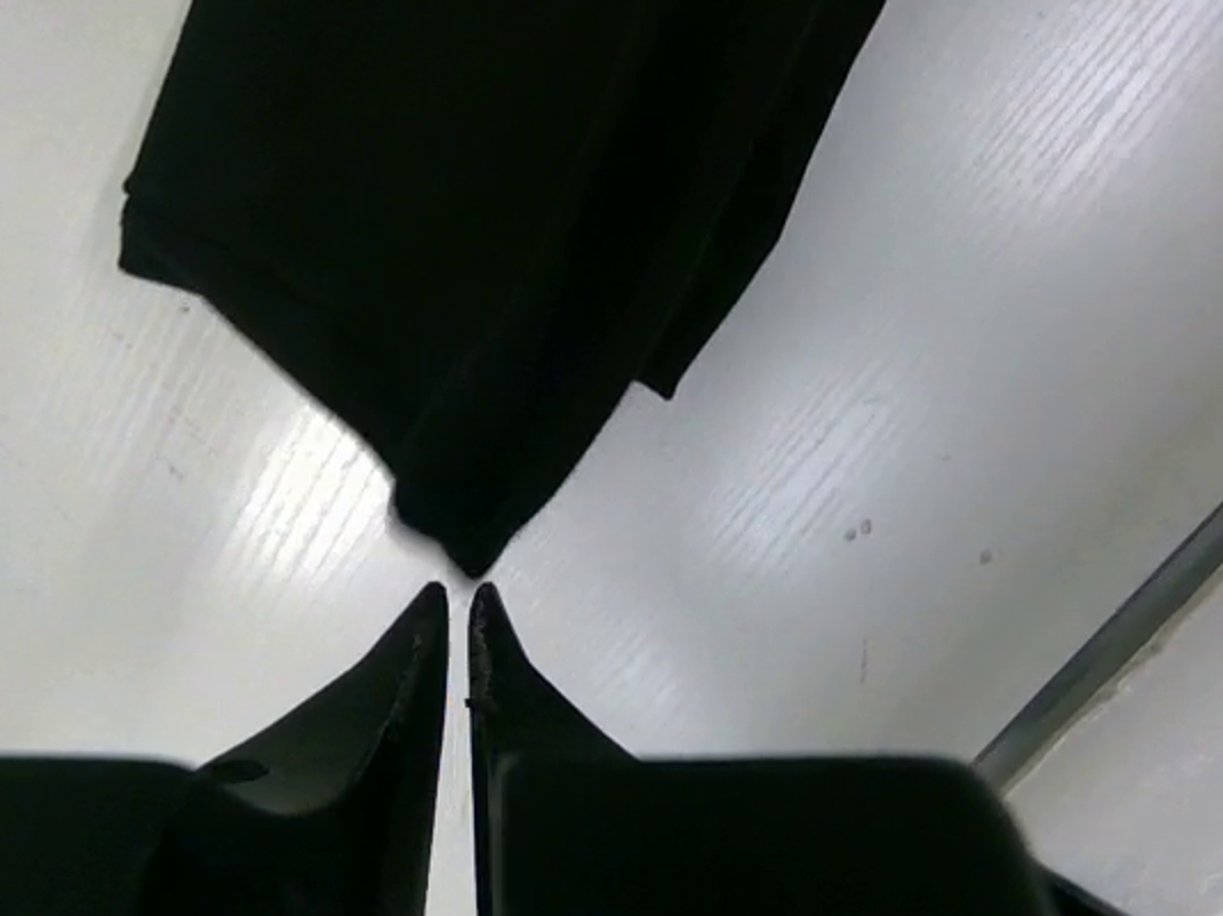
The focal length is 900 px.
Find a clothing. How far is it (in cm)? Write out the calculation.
Pixel: (479, 179)
Edge pixels: (187, 26), (745, 281)
Size in the image = √((745 - 187)² + (281 - 26)²) = 614 px
Real size ≈ 16.2 cm
Depth = focal length · real size / size in the image = 900 · 16.2 / 614 = 23.7 cm
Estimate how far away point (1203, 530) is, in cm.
26.6
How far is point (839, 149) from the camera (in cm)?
23.8
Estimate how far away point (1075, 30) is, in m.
0.227
